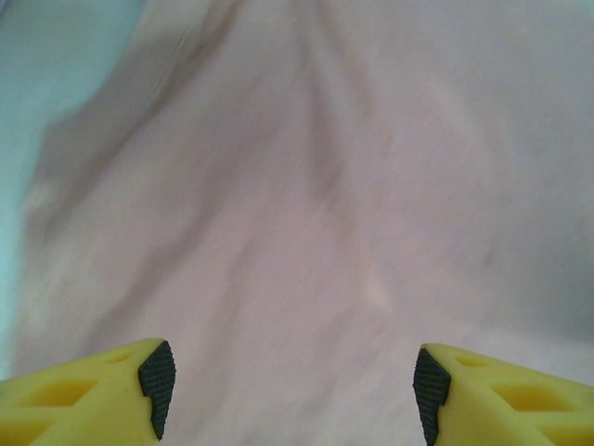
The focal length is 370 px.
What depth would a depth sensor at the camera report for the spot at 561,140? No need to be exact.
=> around 321 mm
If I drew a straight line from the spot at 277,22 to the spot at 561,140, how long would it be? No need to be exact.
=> around 270 mm
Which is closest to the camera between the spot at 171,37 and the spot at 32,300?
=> the spot at 32,300
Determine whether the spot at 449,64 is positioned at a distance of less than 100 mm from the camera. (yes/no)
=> no
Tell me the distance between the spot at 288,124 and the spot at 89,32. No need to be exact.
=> around 117 mm
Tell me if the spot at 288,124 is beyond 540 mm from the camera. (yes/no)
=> no
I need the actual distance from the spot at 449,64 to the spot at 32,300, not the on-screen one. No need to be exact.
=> around 312 mm
